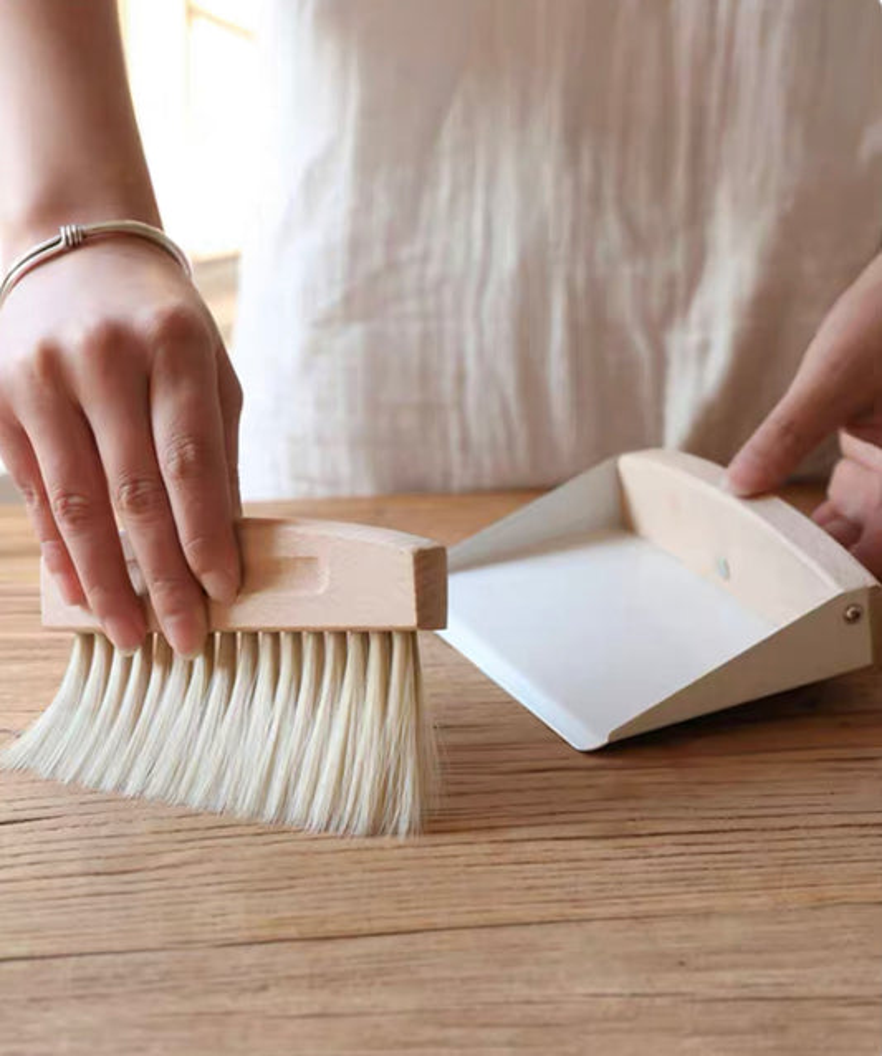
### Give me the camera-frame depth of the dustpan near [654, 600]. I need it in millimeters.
approximately 738 mm

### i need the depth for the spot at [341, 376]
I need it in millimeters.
approximately 885 mm

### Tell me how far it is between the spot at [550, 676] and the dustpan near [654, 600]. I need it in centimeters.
approximately 6.6 cm

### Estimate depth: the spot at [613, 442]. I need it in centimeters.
approximately 89.1 cm

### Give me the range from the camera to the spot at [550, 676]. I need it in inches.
approximately 27.2 in

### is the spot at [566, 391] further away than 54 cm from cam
yep

